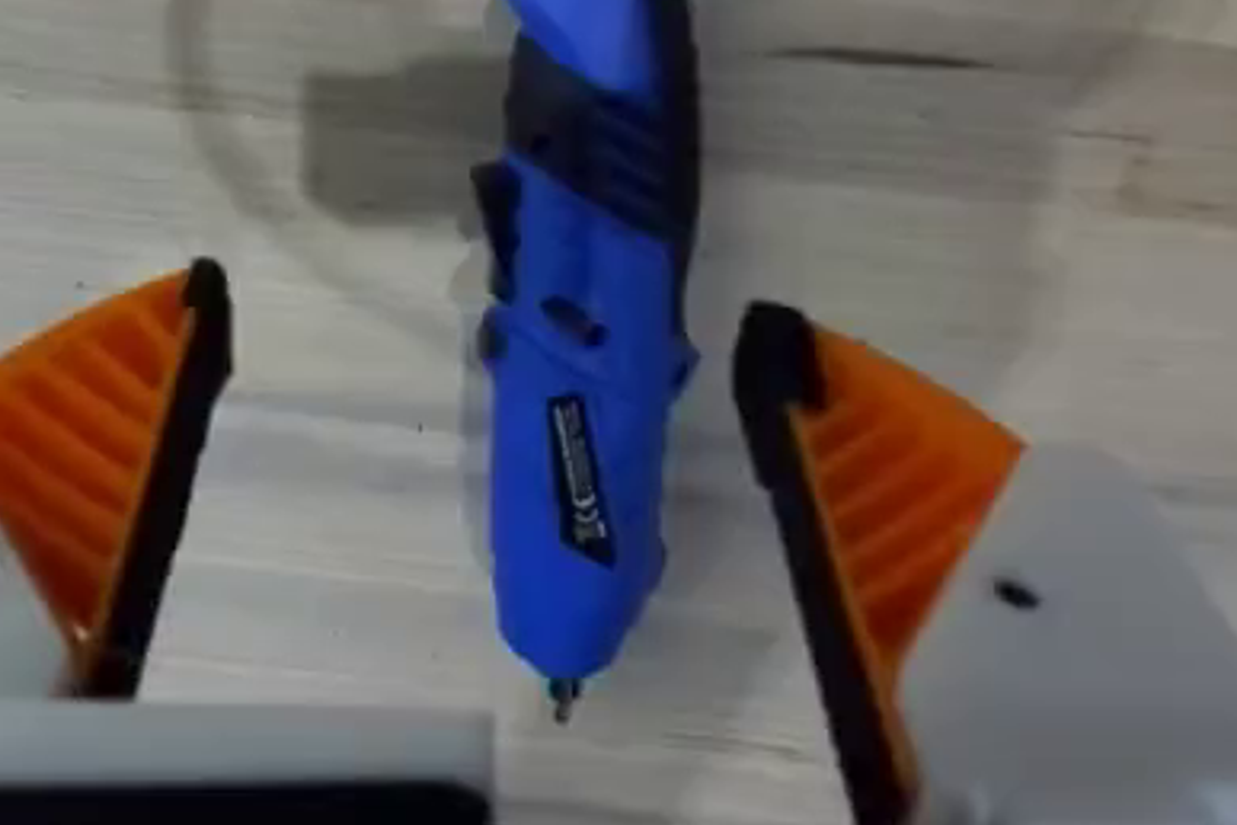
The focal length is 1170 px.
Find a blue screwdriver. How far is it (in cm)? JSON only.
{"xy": [589, 187], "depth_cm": 26.8}
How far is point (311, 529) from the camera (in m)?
0.353
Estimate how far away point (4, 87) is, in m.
0.304
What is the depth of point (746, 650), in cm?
36.2
